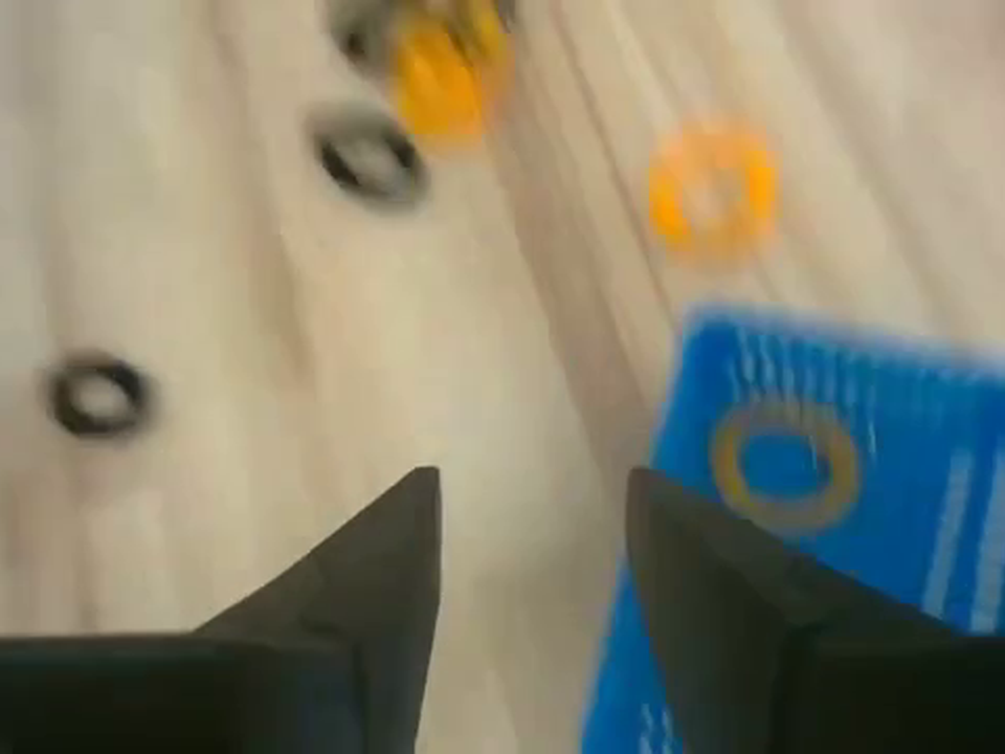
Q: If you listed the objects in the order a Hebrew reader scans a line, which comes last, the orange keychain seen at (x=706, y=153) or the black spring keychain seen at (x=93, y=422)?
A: the black spring keychain
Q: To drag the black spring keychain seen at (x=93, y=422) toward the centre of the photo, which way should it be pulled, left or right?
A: right
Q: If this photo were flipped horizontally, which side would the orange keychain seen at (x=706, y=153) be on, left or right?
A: left
